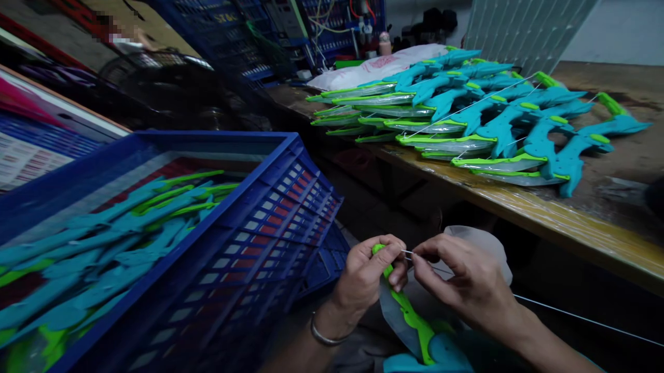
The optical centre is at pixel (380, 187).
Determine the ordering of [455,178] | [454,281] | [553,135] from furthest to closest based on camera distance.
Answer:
[553,135] > [455,178] > [454,281]

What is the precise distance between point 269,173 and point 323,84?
716mm

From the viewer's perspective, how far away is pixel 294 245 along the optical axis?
0.48 m

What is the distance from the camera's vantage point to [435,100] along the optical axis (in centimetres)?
39.4

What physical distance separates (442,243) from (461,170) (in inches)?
11.67

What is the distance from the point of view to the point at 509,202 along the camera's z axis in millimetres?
345

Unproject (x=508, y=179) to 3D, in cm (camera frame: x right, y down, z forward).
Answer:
(26.7, -2.1, 34.2)

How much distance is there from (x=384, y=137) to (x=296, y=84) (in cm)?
96.3

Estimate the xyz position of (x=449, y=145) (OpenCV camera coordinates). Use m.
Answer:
(0.141, -0.111, 0.335)

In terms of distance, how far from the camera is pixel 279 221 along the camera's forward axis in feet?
1.40

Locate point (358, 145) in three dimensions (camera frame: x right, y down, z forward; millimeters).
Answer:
(-73, -188, 565)

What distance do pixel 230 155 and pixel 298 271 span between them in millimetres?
539

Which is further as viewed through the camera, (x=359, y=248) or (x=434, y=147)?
(x=434, y=147)

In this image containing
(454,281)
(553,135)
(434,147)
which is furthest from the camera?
(553,135)

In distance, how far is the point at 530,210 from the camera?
0.33 meters

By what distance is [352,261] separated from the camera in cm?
21.7

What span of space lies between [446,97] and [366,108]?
0.20 metres

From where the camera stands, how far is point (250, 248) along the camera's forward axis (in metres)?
0.35

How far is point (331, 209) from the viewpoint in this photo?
0.68 metres

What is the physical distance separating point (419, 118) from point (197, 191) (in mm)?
782

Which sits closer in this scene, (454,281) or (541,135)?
(454,281)

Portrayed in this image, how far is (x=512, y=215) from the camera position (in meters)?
0.34

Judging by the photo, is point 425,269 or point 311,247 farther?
point 311,247
